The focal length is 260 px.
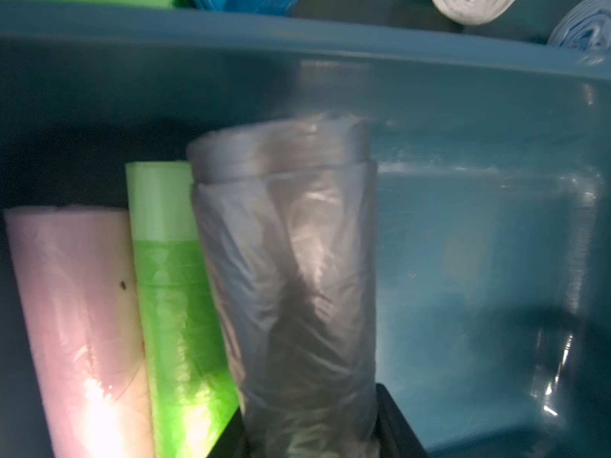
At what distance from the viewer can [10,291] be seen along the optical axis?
0.324 ft

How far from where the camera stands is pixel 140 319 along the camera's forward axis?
0.105 metres

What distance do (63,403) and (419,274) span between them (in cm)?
18.4

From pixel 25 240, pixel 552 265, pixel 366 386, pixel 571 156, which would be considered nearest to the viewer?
pixel 366 386

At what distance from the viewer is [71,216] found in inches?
3.68

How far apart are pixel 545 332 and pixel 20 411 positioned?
0.310m

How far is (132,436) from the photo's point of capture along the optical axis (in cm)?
11.0

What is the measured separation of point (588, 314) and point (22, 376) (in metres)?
0.321

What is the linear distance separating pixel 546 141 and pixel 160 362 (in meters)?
0.213

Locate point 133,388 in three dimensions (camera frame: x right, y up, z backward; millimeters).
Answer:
(-73, -64, -108)

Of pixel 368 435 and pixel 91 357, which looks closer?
pixel 368 435

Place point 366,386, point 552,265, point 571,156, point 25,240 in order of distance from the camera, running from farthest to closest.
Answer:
point 552,265
point 571,156
point 25,240
point 366,386

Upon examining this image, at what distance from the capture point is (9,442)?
0.327 feet

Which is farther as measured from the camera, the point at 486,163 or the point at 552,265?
the point at 552,265

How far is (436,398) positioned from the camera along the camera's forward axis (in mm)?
178

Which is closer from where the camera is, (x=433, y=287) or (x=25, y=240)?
(x=25, y=240)

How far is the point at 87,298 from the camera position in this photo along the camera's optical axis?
0.100 m

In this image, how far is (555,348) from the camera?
0.619 feet

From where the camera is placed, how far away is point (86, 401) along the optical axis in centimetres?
10.3

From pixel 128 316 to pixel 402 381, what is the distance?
0.167 metres

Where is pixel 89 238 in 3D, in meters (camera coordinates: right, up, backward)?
(-0.079, -0.004, -0.096)

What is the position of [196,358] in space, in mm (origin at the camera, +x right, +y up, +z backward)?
(-45, -50, -105)

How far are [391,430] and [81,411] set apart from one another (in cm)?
12.1
